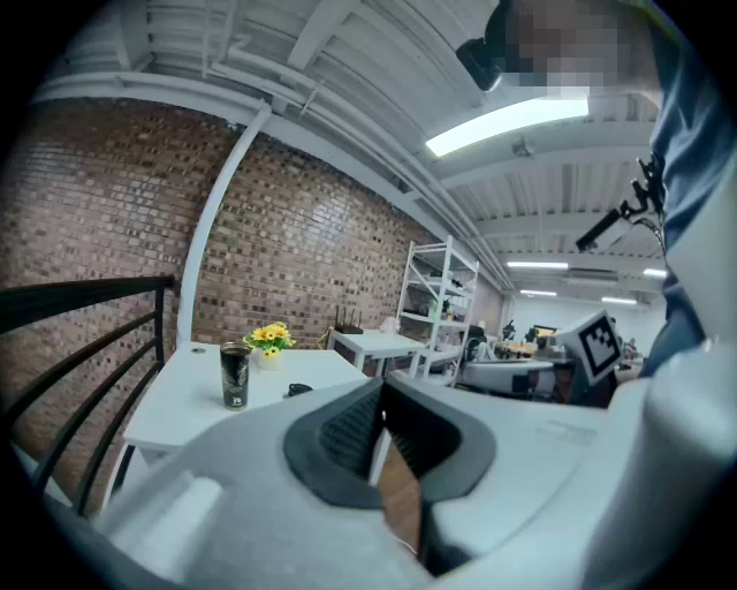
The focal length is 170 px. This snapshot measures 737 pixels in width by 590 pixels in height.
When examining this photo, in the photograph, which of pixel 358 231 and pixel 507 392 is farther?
pixel 358 231

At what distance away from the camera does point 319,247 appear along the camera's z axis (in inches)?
59.56

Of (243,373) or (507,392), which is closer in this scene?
(507,392)

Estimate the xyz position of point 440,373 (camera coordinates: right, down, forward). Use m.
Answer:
(0.953, 1.154, 2.219)

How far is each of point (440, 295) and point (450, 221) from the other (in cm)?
137.2

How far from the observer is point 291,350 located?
0.84m

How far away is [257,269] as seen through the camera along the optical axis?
47.73 inches

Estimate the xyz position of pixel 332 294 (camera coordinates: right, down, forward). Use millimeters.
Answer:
(-391, 21, 1640)

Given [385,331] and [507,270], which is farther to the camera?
[507,270]

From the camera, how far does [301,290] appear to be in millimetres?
1452

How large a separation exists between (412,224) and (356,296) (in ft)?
4.23

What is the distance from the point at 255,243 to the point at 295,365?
1037mm

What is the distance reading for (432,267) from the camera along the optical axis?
255.0cm

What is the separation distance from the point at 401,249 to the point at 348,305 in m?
1.00

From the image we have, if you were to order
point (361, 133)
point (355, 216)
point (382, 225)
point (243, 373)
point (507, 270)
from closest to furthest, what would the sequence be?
point (243, 373) → point (361, 133) → point (355, 216) → point (382, 225) → point (507, 270)

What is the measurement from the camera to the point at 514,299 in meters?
4.34

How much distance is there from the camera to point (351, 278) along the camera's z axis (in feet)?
5.76

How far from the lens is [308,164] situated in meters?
1.33

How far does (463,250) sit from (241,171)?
3505 millimetres

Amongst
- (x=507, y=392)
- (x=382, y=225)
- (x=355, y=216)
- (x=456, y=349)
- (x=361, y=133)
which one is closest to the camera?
(x=507, y=392)

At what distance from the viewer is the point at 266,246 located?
123.6 centimetres

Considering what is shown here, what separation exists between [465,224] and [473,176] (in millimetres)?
1180

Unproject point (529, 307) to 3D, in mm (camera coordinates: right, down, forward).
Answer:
(4493, 429, 3976)
